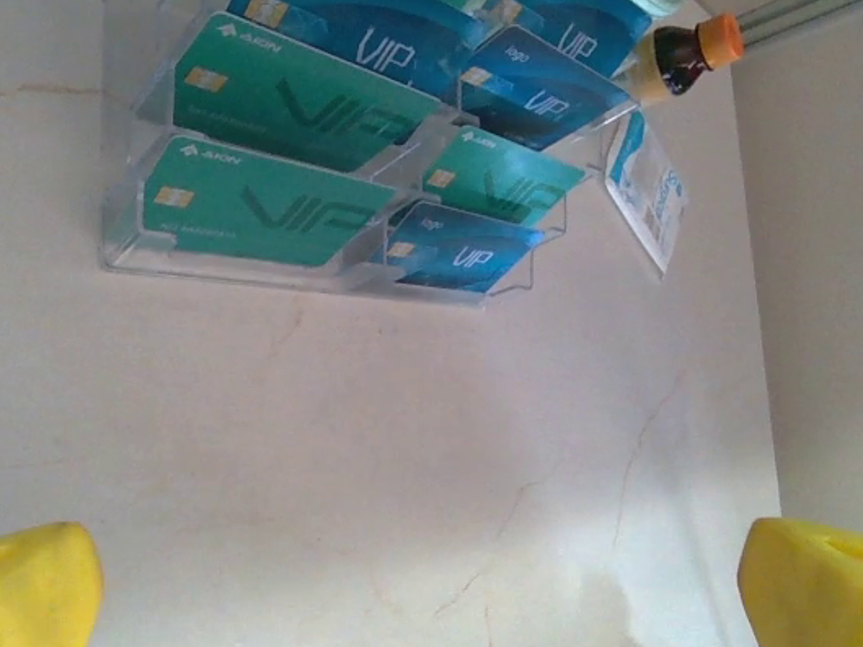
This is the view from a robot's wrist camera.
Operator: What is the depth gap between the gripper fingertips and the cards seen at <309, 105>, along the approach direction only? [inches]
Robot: 5.8in
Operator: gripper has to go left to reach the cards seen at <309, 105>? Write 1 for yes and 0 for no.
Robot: 1
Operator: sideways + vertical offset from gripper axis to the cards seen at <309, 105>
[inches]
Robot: left by 1.4in / up by 1.7in
